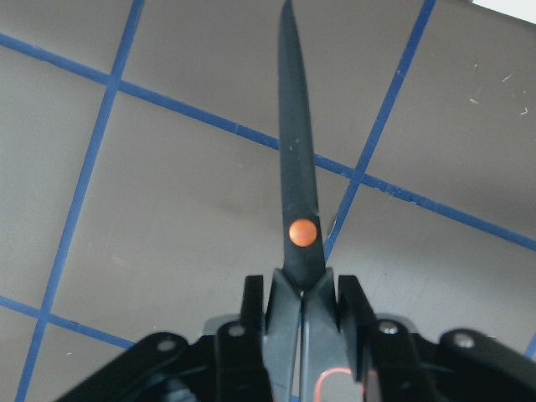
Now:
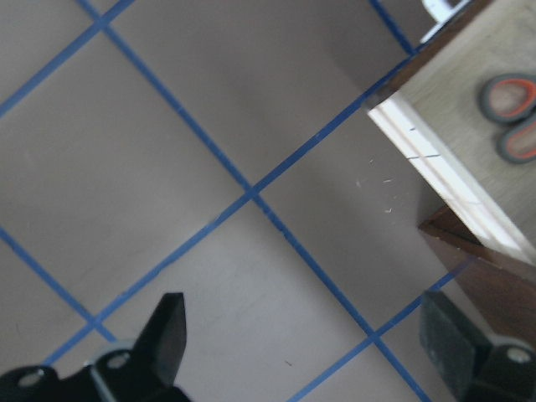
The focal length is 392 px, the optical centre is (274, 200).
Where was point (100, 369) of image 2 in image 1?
on the gripper
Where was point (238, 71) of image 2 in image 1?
out of view
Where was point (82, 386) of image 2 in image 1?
on the gripper
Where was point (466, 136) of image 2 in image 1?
out of view
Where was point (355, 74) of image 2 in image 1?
out of view
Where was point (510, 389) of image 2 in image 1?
on the gripper
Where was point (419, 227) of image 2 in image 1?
out of view
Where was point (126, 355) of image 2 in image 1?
on the gripper
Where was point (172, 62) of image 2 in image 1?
out of view
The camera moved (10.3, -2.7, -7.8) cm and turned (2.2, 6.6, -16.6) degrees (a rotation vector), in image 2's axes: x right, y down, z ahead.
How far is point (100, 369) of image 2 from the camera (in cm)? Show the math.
Same point in image 1: it moves with the camera, so can't triangulate
Depth ≈ 9.3 cm
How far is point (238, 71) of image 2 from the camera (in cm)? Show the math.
Same point in image 1: out of view, so can't triangulate
Depth ≈ 42.2 cm
